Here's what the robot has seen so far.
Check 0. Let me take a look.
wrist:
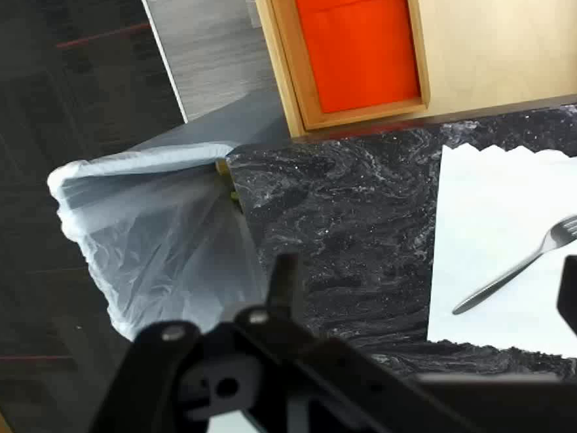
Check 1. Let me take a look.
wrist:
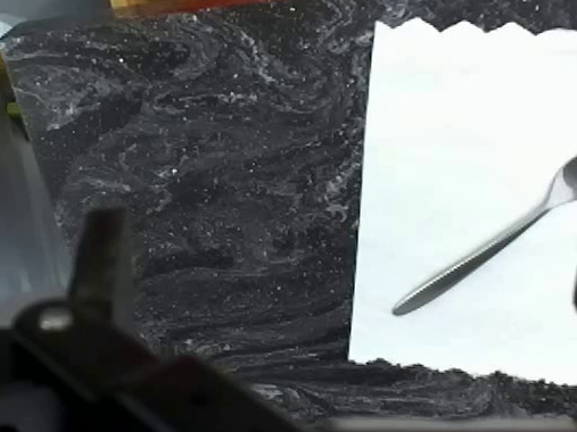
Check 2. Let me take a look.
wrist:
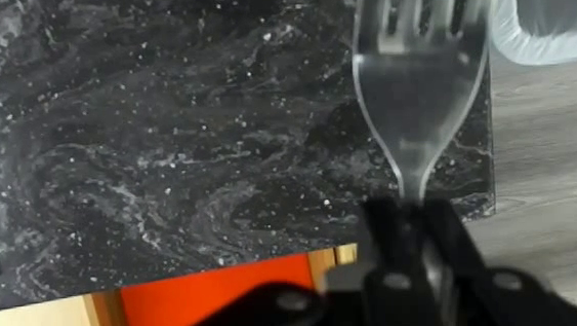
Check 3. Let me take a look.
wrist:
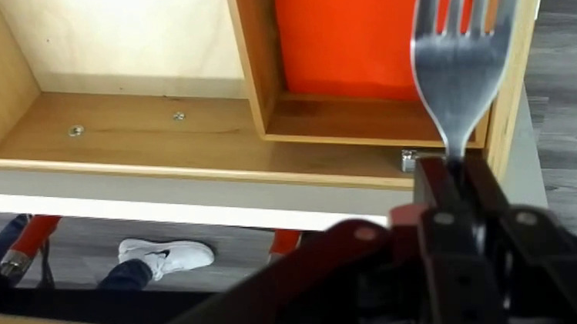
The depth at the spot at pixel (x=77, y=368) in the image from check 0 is 238.6 centimeters.
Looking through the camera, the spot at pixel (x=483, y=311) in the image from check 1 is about 56.7 centimeters away.
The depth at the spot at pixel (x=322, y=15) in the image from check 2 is 32.1 centimeters.
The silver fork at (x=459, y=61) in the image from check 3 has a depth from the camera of 16.1 centimeters.
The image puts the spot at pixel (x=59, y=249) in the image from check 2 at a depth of 33.7 centimeters.
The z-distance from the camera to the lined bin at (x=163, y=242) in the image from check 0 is 106.8 centimeters.
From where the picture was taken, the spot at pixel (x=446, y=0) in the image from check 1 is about 46.8 centimeters away.
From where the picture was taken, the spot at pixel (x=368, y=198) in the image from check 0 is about 51.7 centimeters away.
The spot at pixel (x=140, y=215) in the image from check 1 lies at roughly 57.1 centimeters from the camera.
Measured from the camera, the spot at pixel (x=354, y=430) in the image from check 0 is 7.9 centimeters away.
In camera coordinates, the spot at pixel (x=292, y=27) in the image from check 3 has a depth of 38.3 centimeters.
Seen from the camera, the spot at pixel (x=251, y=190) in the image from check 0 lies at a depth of 56.1 centimeters.
